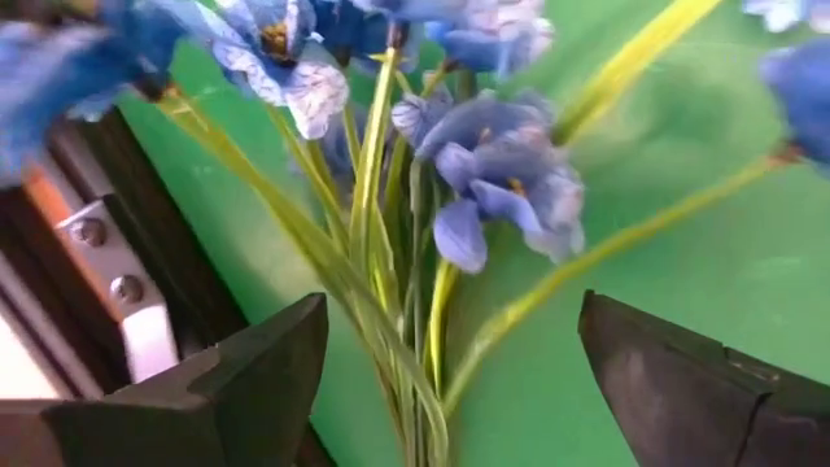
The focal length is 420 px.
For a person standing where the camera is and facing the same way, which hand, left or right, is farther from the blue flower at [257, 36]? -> right
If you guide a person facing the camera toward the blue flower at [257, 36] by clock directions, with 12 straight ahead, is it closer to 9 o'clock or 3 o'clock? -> 3 o'clock
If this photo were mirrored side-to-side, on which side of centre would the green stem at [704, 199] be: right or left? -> left
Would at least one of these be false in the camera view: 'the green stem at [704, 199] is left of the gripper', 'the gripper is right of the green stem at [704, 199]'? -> yes
